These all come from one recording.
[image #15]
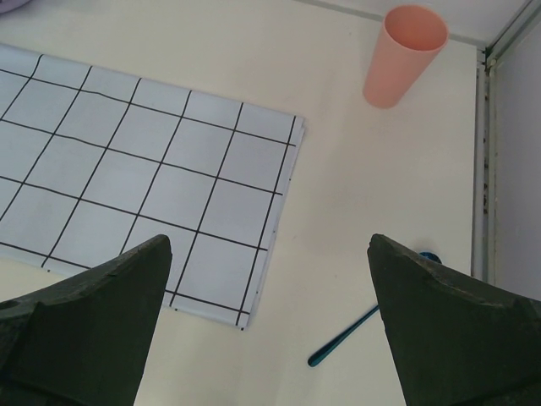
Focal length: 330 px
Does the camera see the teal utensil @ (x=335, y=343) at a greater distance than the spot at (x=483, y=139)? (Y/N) N
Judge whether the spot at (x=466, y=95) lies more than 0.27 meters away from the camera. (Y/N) Y
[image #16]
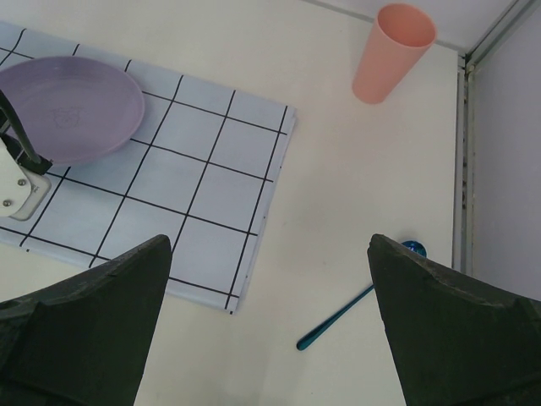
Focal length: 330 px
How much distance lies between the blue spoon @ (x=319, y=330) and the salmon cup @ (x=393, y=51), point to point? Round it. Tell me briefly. That's roughly 0.37 meters.
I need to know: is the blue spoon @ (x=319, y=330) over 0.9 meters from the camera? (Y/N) N
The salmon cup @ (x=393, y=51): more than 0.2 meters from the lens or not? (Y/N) Y
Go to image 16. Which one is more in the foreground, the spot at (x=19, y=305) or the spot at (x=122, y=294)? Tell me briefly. It looks like the spot at (x=19, y=305) is nearer.
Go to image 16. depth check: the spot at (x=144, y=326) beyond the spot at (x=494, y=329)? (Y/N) Y
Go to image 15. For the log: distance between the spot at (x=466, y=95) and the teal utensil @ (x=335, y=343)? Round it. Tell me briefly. Best guess: 0.46 meters.
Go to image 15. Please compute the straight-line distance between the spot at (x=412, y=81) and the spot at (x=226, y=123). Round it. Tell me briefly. About 0.28 meters.
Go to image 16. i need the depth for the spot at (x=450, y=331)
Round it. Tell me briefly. Approximately 0.08 meters.
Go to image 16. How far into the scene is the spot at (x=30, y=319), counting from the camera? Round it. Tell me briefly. 0.06 meters.
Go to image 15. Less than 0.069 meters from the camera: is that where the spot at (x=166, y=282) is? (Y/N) N
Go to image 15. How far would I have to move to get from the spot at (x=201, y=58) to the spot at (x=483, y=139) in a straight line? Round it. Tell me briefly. I'd say 0.49 meters.
